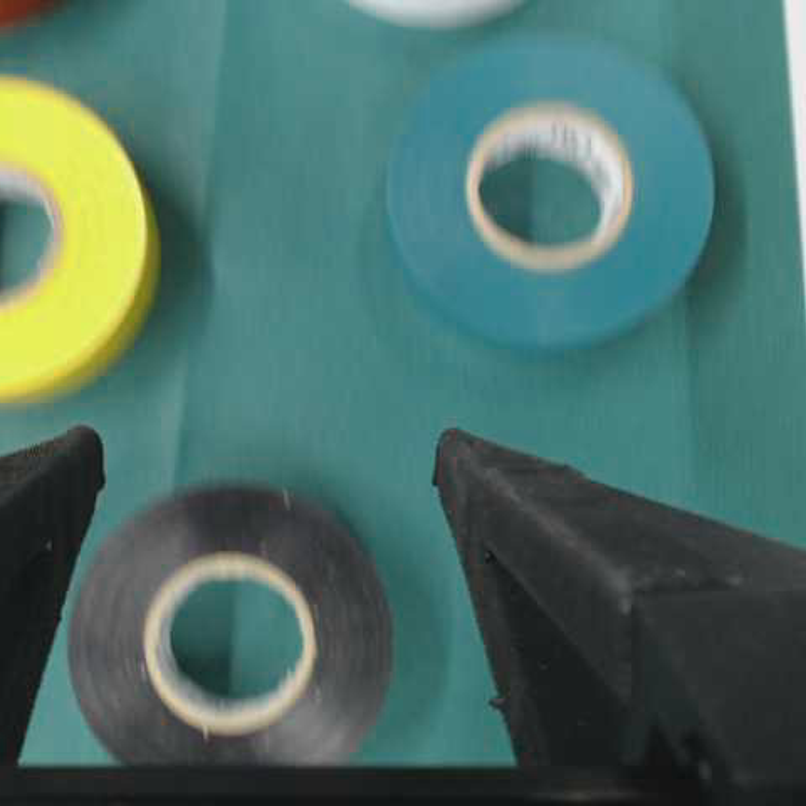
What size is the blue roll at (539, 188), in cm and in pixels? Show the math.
True span ≈ 7.1 cm
Edges: (408, 123), (694, 266)
Span in the image = sqrt((694 - 408)^2 + (266 - 123)^2) = 320 px
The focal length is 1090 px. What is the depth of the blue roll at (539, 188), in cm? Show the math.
Distance = focal length * true span / span in the image = 1090 * 7.1 / 320 = 24.2 cm
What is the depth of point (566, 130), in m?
0.249
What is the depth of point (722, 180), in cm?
25.9
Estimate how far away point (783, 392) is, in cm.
25.2
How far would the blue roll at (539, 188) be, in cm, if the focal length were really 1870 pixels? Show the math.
Distance = focal length * true span / span in the image = 1870 * 7.1 / 320 = 41.5 cm
